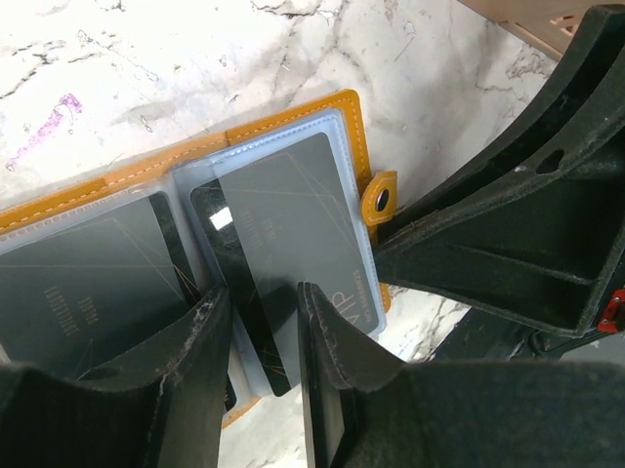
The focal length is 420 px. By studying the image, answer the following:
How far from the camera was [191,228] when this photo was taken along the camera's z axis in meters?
0.14

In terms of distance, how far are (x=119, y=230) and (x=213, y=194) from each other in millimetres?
31

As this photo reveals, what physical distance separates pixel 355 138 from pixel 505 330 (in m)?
0.19

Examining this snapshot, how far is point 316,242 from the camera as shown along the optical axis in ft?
0.53

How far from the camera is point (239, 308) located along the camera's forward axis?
147mm

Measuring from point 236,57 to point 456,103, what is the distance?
0.420ft

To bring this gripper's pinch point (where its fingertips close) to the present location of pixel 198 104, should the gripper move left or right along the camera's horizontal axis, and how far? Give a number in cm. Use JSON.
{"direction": "left", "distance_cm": 2.2}

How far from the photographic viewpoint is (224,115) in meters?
0.14

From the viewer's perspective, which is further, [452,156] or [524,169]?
[452,156]

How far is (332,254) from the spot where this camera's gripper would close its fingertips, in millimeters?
33

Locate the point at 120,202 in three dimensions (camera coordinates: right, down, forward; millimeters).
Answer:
(-56, -9, 119)

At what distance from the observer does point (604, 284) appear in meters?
0.14

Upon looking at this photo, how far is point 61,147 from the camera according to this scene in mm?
114

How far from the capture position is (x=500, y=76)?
24.4cm

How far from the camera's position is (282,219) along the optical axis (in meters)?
0.15

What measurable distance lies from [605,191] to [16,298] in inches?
6.83

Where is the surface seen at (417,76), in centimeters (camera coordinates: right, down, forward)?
(4.9, -7.4, 20.1)

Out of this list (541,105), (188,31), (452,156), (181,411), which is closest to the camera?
(181,411)

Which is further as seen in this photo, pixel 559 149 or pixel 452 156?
pixel 452 156

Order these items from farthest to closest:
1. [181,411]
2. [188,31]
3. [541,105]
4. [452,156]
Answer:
[452,156], [541,105], [188,31], [181,411]

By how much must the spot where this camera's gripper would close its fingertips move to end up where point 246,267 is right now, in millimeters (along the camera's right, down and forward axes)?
(-7, -9, -3)

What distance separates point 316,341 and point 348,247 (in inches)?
3.24

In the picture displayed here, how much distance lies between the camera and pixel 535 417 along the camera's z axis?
0.03 meters

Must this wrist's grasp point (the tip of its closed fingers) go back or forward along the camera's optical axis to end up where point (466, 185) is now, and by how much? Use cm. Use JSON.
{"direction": "forward", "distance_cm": 2.2}

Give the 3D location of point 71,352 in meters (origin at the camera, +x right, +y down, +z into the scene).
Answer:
(-0.068, 0.034, 0.115)

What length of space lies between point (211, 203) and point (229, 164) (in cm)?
1.4

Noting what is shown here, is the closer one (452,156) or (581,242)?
(581,242)
